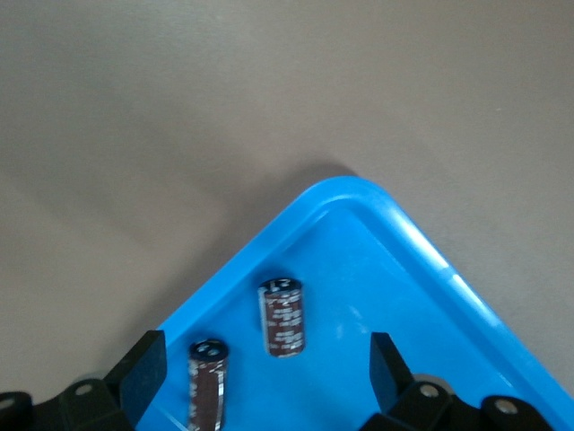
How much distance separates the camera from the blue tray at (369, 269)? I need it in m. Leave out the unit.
0.245
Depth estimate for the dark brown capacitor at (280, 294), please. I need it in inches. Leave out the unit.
8.7
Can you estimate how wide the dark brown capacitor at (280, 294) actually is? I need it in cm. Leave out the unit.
2.6
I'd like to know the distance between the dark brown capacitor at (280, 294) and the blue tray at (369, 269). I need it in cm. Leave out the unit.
6.8
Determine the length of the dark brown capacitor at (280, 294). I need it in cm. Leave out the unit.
5.1
